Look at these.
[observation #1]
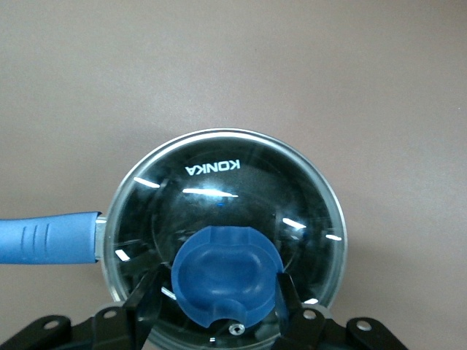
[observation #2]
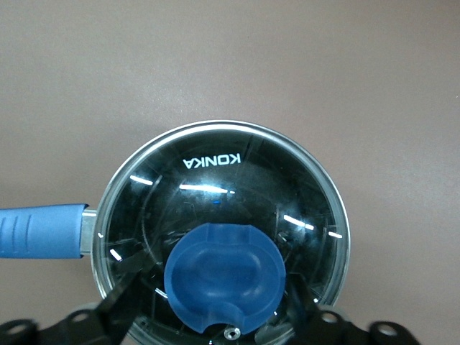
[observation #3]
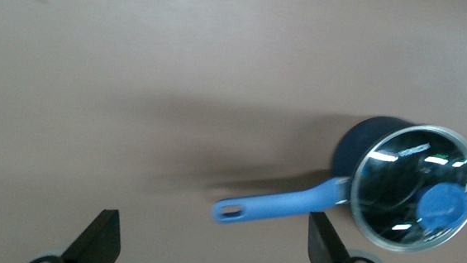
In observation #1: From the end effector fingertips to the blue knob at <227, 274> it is 21 mm.
